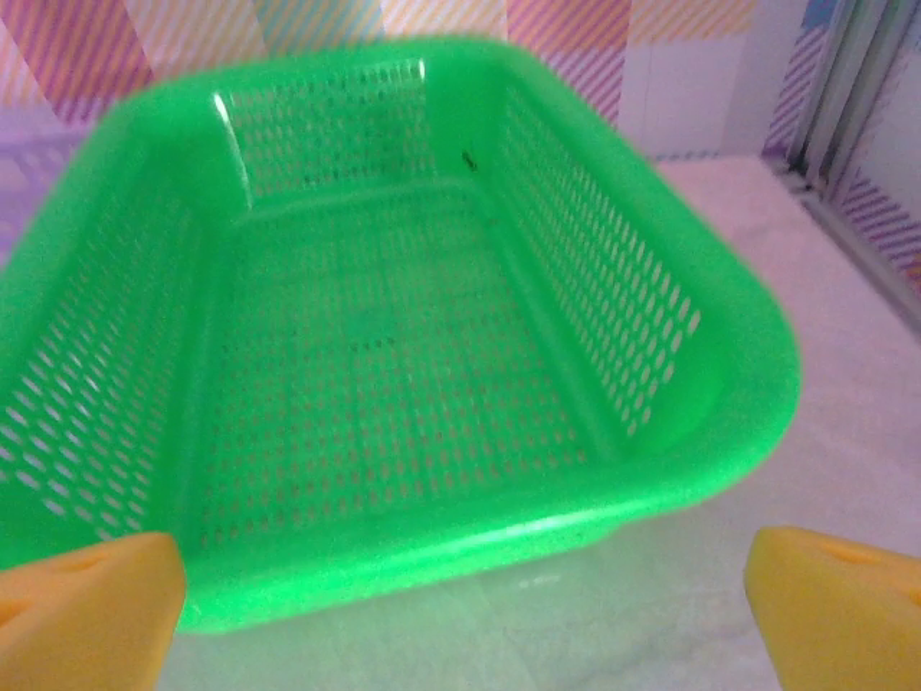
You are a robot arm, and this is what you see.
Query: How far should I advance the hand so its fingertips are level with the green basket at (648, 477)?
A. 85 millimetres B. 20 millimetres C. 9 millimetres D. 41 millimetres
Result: D
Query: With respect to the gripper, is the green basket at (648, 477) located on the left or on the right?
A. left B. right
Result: B
